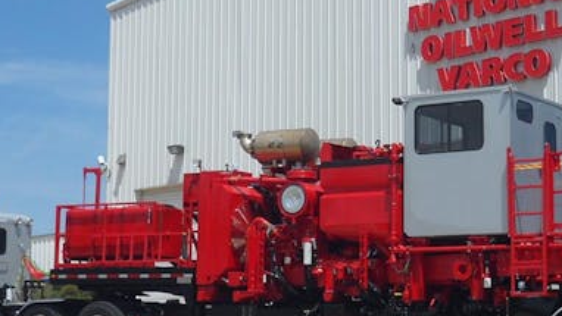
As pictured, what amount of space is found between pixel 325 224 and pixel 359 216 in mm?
682

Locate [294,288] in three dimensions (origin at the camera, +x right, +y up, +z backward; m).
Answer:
(0.25, -2.30, -22.29)

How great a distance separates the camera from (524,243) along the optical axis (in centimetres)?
1927

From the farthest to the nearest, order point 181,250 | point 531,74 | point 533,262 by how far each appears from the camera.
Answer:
point 531,74, point 181,250, point 533,262

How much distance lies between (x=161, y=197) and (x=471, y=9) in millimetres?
13212

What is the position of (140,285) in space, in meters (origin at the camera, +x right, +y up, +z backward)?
(-2.57, -2.35, -23.39)

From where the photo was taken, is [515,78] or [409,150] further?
[515,78]

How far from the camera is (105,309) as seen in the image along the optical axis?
23.1 meters

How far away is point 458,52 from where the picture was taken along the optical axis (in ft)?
103

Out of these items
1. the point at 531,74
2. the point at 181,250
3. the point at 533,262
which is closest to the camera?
the point at 533,262

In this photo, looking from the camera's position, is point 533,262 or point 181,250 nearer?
point 533,262

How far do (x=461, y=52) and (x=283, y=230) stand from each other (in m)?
11.0

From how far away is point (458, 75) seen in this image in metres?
31.4

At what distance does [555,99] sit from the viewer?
2935cm

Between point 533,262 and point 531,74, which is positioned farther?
point 531,74

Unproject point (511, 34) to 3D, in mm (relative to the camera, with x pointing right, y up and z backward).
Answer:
(5589, 3004, -30430)

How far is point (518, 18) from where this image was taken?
30341 mm

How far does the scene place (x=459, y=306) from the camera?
20.7 metres

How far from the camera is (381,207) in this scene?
2080cm

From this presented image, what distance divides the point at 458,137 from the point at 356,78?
14.4m

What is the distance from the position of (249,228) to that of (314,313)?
1871mm

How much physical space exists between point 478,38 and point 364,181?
11029 mm

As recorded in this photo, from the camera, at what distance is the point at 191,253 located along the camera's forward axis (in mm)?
23203
